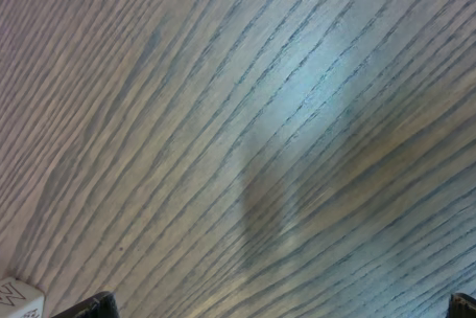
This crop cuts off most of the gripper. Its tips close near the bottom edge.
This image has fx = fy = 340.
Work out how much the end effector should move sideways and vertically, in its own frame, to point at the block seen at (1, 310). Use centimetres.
17.5 cm left, 8.6 cm down.

